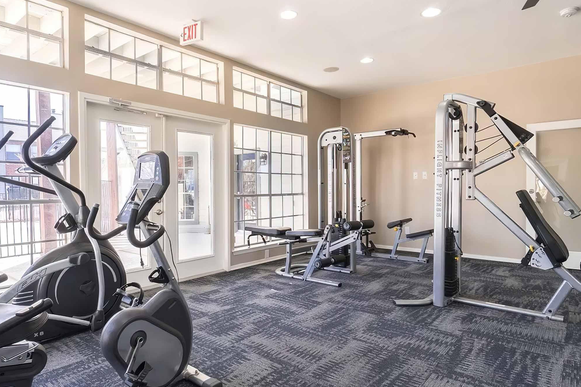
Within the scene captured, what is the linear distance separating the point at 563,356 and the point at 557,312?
1006mm

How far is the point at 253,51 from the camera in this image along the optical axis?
464 centimetres

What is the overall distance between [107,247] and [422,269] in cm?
401

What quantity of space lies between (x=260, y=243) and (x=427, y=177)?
9.82ft

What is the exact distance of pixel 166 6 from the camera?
3.39 m

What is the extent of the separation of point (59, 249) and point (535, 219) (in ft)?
12.2

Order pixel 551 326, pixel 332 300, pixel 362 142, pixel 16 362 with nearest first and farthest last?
pixel 16 362 < pixel 551 326 < pixel 332 300 < pixel 362 142

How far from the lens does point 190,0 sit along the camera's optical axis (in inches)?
129

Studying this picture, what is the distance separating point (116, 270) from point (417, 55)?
4.38 metres

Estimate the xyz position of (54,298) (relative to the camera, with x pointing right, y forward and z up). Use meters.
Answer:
(-1.69, 2.51, -0.76)

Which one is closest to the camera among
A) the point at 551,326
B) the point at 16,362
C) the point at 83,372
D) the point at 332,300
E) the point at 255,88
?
the point at 16,362

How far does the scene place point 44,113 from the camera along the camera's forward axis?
323 centimetres

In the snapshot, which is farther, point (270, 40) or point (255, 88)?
point (255, 88)

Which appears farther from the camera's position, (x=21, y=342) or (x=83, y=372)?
(x=83, y=372)

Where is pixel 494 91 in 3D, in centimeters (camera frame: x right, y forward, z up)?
(305, 565, 153)

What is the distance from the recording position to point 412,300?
351 cm

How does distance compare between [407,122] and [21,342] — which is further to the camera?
[407,122]

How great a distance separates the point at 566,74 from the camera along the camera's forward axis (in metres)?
5.13

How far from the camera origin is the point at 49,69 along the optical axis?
3.15 meters

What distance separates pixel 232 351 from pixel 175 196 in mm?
2318

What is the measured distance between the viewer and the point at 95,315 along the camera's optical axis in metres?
2.60

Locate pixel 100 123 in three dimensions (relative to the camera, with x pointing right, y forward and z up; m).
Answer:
(-1.93, 3.62, 0.72)

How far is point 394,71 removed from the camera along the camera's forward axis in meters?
5.58
